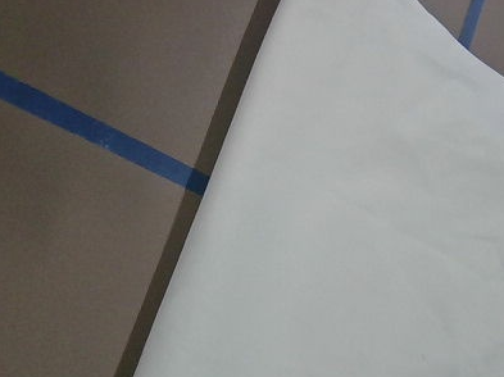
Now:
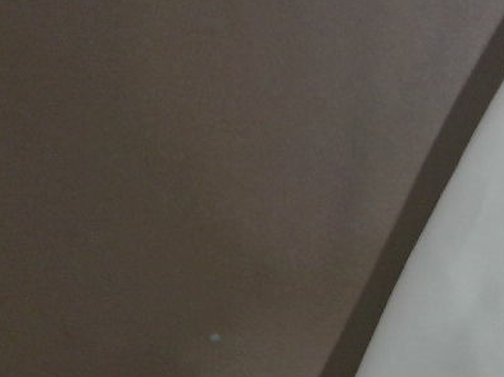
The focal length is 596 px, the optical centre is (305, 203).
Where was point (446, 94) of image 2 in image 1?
out of view
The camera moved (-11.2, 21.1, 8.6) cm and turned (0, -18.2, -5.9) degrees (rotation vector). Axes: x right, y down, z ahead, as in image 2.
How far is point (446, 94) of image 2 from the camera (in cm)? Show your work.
In image 1: out of view, so can't triangulate
Depth by eye ≈ 16.3 cm
